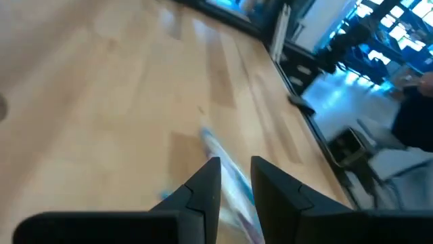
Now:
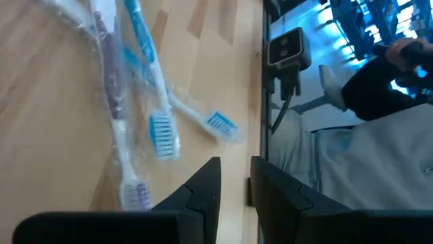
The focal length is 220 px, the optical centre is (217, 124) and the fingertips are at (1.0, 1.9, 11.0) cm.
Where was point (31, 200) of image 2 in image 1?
out of view
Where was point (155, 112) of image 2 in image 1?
out of view
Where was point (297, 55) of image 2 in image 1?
[359, 150]
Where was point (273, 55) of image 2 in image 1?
[337, 155]
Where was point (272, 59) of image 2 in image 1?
[338, 159]
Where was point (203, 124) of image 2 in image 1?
out of view
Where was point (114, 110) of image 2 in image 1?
out of view
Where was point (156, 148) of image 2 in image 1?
out of view
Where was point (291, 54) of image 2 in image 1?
[353, 151]
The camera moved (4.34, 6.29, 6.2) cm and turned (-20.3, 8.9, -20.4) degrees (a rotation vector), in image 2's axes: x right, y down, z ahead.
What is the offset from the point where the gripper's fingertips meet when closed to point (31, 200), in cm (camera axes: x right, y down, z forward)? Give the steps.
Match in image 1: out of view, so can't triangulate
Depth by eye ≈ 9.7 cm
Right of the camera ≈ -8.3 cm
Down from the camera ≈ 3.4 cm
From the fingertips = (right, down, depth) - fingertips = (-8.3, 3.4, 9.7) - (1.0, 1.9, 11.0) = (-9.3, 1.5, -1.3) cm
Between the fingers? no
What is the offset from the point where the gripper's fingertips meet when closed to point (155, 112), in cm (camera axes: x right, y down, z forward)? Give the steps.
Match in image 1: out of view, so can't triangulate
Depth by eye ≈ 13.5 cm
Right of the camera = (x - centre x) · depth / focal length = (155 - 217) · 13.5 / 220 = -3.8 cm
Down from the camera = (y - centre y) · depth / focal length = (112 - 124) · 13.5 / 220 = -0.7 cm
From the fingertips = (right, down, depth) - fingertips = (-3.8, -0.7, 13.5) - (1.0, 1.9, 11.0) = (-4.8, -2.6, 2.5) cm
Between the fingers? no
